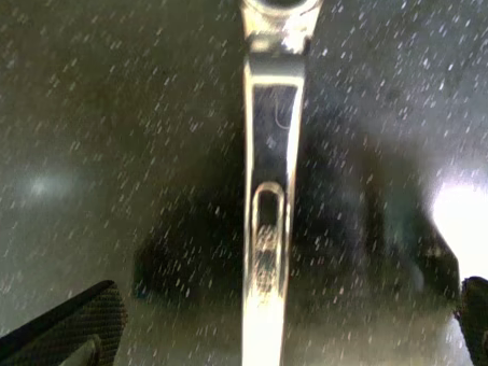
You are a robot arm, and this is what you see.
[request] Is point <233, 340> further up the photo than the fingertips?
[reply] No.
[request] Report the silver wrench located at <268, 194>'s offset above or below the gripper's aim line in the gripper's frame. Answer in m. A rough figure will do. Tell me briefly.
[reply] Go 0.03 meters up.
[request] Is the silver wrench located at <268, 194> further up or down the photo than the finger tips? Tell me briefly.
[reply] The silver wrench located at <268, 194> is further up in the photo.
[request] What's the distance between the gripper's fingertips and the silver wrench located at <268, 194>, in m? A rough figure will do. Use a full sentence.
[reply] The distance separating the silver wrench located at <268, 194> from the fingertips is 0.03 meters.
